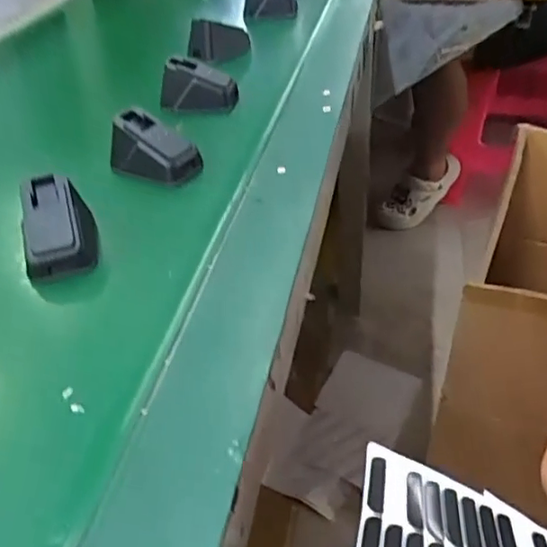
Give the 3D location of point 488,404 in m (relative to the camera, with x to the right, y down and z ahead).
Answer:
(0.239, 0.145, 0.646)

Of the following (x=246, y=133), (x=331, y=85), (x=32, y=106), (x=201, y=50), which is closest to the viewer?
(x=246, y=133)

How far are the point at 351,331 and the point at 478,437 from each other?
62.4 cm

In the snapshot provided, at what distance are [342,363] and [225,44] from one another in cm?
67.6

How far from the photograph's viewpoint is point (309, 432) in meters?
1.086

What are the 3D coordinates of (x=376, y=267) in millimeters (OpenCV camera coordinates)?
(245, -14, 1383)

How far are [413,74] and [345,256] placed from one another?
40.3 centimetres

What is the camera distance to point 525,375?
23.78 inches

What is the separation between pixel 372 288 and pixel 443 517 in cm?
112.6

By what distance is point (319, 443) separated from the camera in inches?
41.94

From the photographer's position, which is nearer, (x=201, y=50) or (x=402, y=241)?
(x=201, y=50)

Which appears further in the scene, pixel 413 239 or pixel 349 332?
pixel 413 239

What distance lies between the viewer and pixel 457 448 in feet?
2.248

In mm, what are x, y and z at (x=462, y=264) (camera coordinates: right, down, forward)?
(448, -22, 1377)

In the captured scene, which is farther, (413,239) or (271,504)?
(413,239)

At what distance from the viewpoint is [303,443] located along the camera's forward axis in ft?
3.510

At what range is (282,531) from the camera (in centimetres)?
97.8

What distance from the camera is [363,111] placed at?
0.859 metres

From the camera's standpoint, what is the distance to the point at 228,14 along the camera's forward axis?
1581mm

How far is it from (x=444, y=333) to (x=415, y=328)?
2.94 inches

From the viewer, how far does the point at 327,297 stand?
4.008ft

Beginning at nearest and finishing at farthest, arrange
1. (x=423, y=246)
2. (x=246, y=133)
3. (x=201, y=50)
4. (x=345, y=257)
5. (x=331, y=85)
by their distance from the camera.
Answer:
(x=246, y=133)
(x=201, y=50)
(x=331, y=85)
(x=345, y=257)
(x=423, y=246)

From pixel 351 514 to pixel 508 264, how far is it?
0.482 meters
